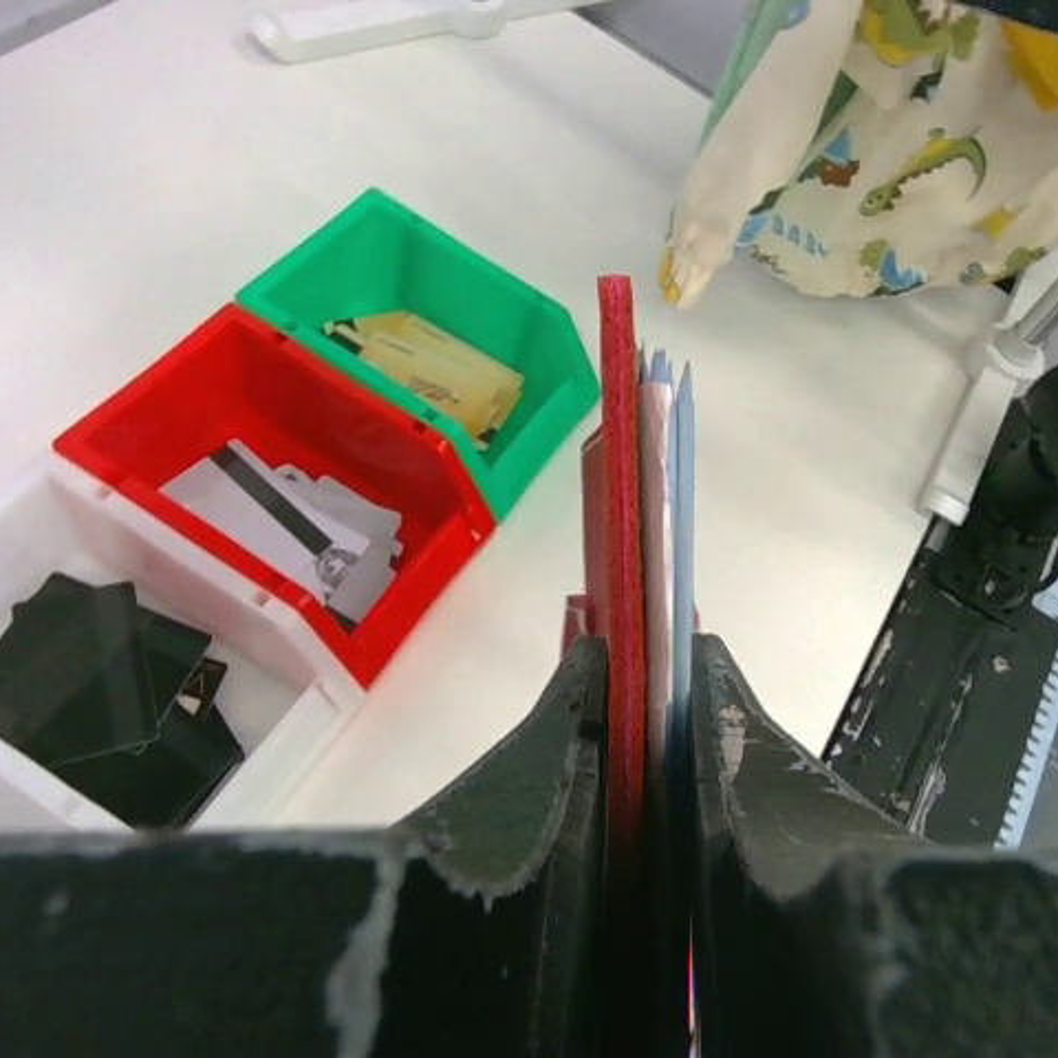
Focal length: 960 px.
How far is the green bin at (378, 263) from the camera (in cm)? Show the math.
True size: about 18.3 cm
Edges: (315, 233), (564, 440)
Apparent size = sqrt((564 - 315)^2 + (440 - 233)^2) = 324 px
Distance from the camera = focal length * true size / apparent size = 960 * 18.3 / 324 = 54.2 cm
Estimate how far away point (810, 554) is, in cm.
62.9
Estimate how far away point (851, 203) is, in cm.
60.0
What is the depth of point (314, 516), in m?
0.522
